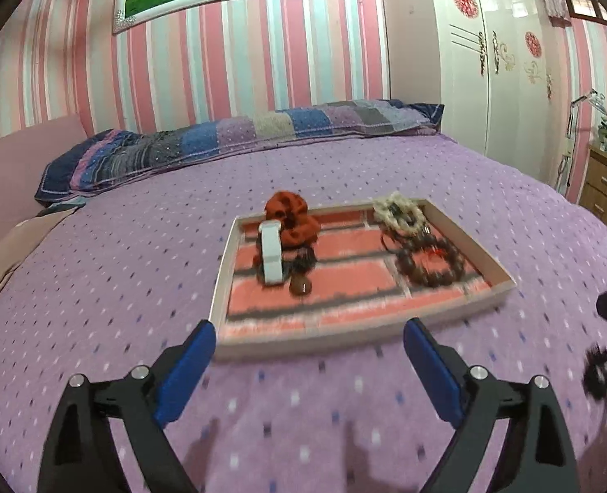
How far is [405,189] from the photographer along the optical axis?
0.519 m

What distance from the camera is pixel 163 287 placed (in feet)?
1.016

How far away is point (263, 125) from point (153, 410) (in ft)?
3.588

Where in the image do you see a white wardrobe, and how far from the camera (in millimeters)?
(492, 81), 959 millimeters

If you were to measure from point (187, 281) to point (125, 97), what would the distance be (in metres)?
1.732

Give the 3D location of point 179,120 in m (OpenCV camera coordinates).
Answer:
(-0.819, -0.829, 1.382)

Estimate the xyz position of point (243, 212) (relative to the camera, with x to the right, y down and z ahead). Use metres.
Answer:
(-0.117, -0.066, 0.479)

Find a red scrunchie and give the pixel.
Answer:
(292, 220)

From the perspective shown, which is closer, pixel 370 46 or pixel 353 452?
pixel 353 452

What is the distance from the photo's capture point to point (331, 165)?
70.7cm

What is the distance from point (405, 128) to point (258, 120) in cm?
70.1

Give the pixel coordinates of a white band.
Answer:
(271,252)

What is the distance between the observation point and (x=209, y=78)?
127.9 centimetres

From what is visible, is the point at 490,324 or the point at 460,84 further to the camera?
the point at 460,84

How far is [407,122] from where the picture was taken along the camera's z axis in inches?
42.68

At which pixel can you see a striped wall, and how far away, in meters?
(234, 61), 1.252 meters

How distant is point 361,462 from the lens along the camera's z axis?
0.125m

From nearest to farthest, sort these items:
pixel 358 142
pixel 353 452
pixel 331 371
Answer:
pixel 353 452
pixel 331 371
pixel 358 142

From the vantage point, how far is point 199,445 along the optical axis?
13.7cm

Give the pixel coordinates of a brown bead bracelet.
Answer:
(428, 262)

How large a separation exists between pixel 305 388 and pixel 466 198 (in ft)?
1.666

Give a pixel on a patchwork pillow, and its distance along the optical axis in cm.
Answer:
(234, 143), 95.7 cm

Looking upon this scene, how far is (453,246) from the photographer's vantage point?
1.088 feet
